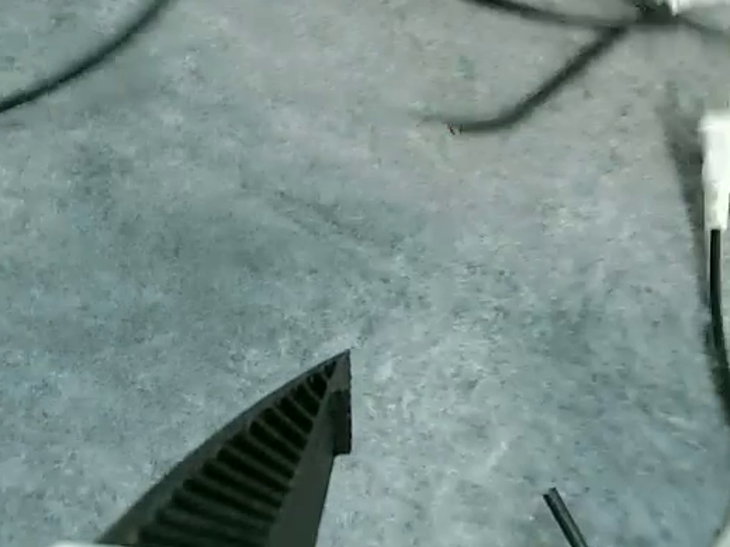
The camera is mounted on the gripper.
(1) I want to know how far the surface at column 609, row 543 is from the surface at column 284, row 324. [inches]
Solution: 4.7
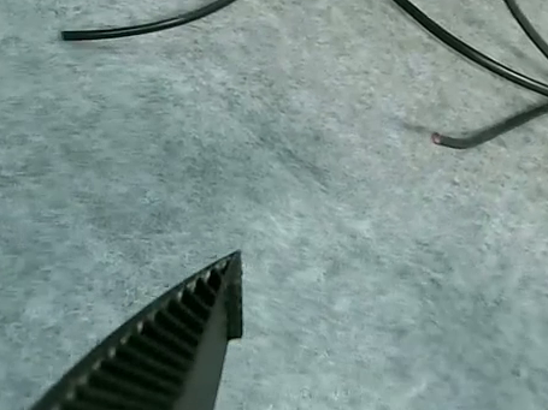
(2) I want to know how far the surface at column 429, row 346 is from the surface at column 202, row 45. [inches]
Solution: 6.5
